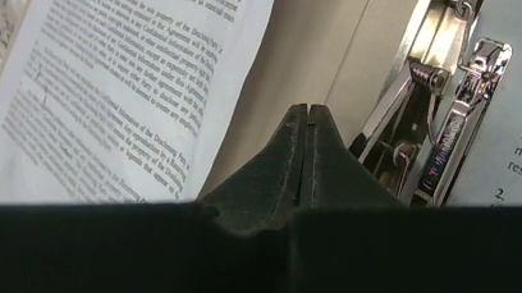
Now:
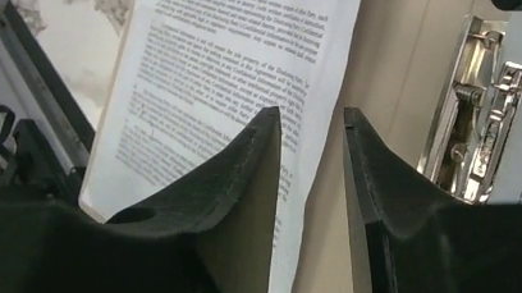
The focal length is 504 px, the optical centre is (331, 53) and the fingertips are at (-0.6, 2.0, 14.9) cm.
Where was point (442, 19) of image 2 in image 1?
out of view
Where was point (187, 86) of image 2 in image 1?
[90, 45]
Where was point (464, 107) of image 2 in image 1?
[420, 93]
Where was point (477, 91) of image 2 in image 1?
[439, 73]
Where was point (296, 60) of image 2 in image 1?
[214, 19]
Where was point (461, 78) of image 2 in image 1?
[420, 55]
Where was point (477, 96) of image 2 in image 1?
[438, 80]
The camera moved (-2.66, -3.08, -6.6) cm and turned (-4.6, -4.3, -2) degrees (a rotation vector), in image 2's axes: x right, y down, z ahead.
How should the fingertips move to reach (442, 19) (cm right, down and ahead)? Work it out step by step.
Match in image 1: out of view, so can't triangulate
Depth by eye ~ 22.6 cm
Right of the camera = (x - centre x) * depth / focal length = (442 - 331) * 22.6 / 504 = 5.0 cm
Down from the camera = (y - centre y) * depth / focal length = (19 - 53) * 22.6 / 504 = -1.5 cm
Offset = (right, down, depth) - fingertips = (5.0, -1.5, 22.6) - (-0.6, 2.0, 14.9) = (5.6, -3.5, 7.7) cm
Is that point where the fingertips would close? no
